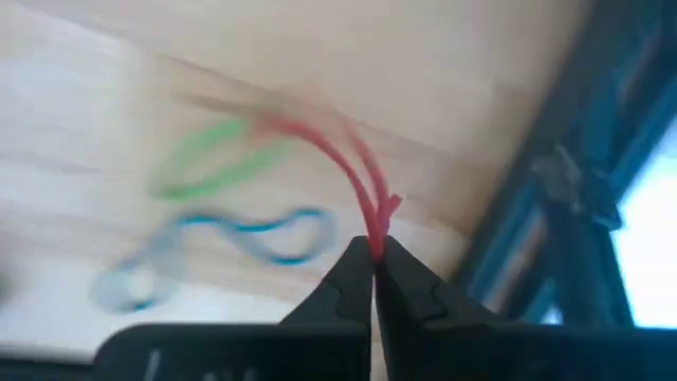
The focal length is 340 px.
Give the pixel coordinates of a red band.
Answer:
[365,196]

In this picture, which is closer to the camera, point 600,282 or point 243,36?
point 600,282

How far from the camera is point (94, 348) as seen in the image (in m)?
0.201

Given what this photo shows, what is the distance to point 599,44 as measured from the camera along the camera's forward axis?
0.571 feet

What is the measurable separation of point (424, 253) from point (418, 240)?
0.011m

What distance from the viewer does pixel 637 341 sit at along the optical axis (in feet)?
0.111

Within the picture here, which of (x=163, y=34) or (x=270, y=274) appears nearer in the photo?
(x=163, y=34)

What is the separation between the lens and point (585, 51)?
17.8 centimetres

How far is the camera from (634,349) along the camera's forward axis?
0.034 m

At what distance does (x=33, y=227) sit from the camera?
168 mm

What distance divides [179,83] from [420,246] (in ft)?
0.530

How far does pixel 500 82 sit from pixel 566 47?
0.131 ft

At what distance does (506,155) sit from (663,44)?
8.5 cm

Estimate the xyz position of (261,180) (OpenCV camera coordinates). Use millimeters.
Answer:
(-38, -5, 180)

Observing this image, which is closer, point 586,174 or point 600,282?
point 600,282

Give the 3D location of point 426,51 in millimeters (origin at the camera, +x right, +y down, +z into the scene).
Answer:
(46, -69, 171)

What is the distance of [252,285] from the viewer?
20.4 centimetres

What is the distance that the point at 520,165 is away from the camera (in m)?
0.199
